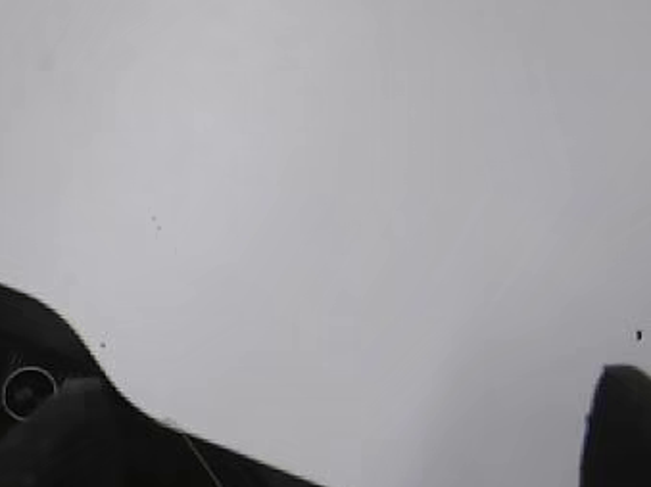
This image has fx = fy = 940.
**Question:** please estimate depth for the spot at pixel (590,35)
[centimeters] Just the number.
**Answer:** 33.6

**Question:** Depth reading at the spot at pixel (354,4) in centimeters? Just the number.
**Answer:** 33.9

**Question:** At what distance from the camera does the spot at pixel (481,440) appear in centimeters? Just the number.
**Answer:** 32.3

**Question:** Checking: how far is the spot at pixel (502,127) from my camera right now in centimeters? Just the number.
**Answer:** 33.4

